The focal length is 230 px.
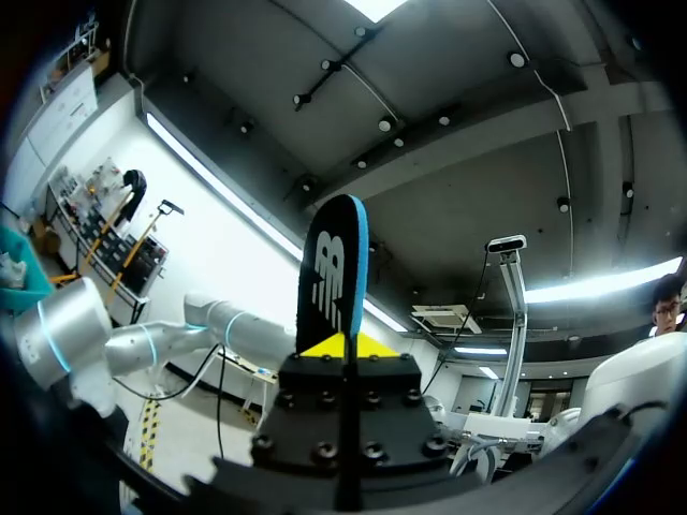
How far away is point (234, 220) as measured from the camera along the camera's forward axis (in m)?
2.98

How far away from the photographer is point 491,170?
68.34 inches

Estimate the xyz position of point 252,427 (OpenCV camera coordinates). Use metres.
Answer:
(-1.220, 2.238, 2.050)

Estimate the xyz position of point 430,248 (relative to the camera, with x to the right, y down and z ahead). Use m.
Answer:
(1.199, -0.064, 3.128)

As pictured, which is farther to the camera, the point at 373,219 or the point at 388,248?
the point at 388,248

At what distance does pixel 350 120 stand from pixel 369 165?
0.54 meters

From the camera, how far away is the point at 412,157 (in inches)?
64.84

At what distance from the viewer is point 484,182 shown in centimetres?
189.1

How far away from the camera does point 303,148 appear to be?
8.768ft

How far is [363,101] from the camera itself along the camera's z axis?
1803mm

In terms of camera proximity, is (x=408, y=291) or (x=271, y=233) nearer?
(x=271, y=233)

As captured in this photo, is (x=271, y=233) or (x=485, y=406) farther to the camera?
(x=485, y=406)

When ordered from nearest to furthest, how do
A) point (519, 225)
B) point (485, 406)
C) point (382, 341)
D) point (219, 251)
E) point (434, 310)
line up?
point (519, 225) < point (219, 251) < point (434, 310) < point (382, 341) < point (485, 406)

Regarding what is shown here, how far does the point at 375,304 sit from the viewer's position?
12.749 feet

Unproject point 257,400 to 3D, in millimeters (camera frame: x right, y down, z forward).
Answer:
(-1409, 2291, 2741)

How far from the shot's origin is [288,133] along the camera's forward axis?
8.332 feet

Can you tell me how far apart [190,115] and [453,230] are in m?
4.07

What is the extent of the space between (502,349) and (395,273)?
3153 mm

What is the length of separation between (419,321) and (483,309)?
4.268ft

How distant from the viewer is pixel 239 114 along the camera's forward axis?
247.9 cm

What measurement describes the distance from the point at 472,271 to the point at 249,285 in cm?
328.5

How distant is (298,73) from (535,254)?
3.43m

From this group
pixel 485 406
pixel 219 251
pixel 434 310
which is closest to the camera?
pixel 219 251
